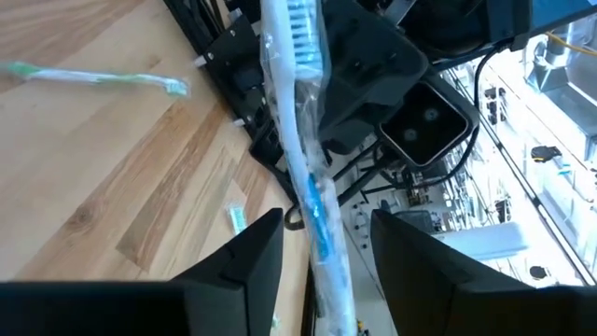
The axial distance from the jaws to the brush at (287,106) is 0.6 centimetres.
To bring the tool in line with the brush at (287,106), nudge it left.
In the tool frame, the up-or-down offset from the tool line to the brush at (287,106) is 4.0 centimetres up.
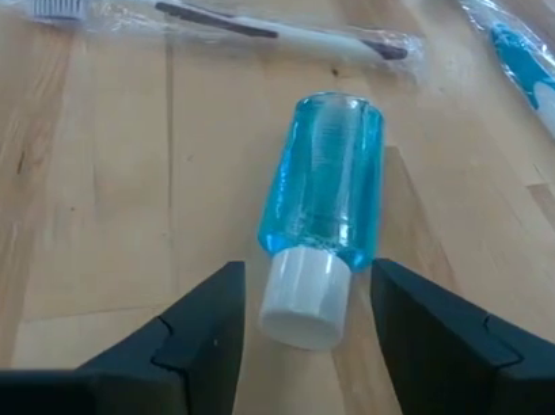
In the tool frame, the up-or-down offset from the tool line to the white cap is 0.8 centimetres down.
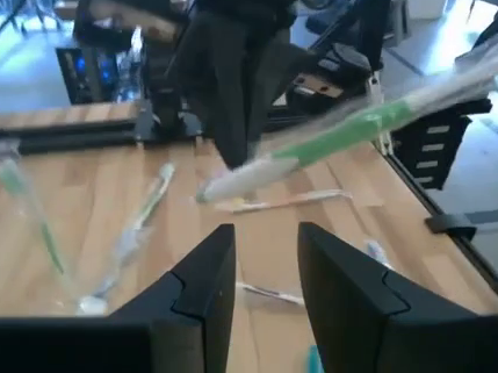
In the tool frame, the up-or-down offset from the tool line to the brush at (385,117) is 2.3 centimetres up.
